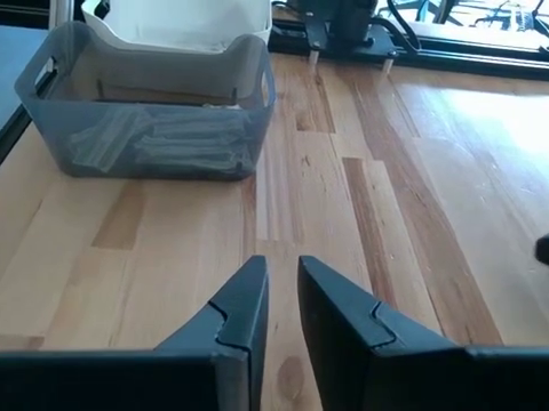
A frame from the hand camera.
how far away is the spot at 33,204 from the camera in this shot
[centimeters]
=> 28.5 cm
The grey bin seen at 154,127 closer than the spot at 387,75?
=> yes
In this image, is the spot at 495,160 over 20 cm away from the camera?
=> yes
From this vantage point, how far off is the spot at 265,22 (centimeters)?
=> 41.2 cm
